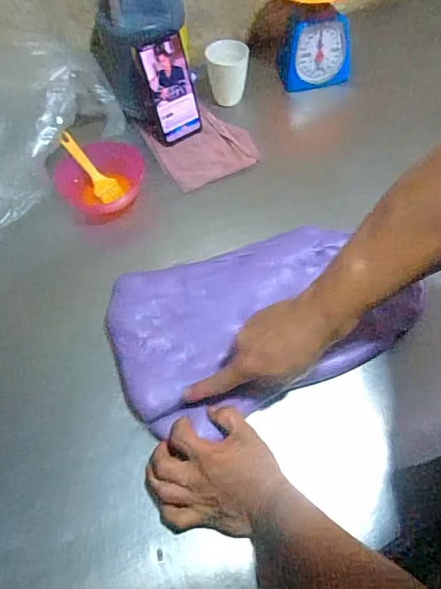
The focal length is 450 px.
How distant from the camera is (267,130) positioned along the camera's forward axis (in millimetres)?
919

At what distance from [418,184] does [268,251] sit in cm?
27.0

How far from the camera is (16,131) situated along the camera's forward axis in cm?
69.0

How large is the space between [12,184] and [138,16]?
1.109 ft

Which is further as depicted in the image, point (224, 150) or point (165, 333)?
point (224, 150)

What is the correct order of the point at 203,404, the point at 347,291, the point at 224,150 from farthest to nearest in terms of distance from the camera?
the point at 224,150 → the point at 203,404 → the point at 347,291

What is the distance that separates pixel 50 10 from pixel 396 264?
71.1 centimetres

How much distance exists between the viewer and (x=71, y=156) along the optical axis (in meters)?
0.715

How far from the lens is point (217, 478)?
1.545 ft

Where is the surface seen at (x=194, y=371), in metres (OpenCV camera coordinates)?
(-0.033, 0.096, 0.561)

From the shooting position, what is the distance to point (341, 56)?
2.818 feet

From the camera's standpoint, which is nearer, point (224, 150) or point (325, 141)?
point (224, 150)

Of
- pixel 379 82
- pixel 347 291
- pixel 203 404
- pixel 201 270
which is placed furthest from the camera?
pixel 379 82

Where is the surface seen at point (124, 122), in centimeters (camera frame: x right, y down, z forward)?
(-17.6, -31.7, 82.1)

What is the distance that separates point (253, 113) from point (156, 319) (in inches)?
20.11

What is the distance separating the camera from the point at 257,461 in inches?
18.59

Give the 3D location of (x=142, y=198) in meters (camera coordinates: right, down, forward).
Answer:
(-0.127, -0.156, 0.728)

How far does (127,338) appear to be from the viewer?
58.0cm

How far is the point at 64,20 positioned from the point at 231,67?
0.299m

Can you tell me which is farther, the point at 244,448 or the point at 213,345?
the point at 213,345

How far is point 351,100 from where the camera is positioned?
0.924m

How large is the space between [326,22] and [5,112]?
23.21 inches

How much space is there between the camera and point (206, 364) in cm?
56.7
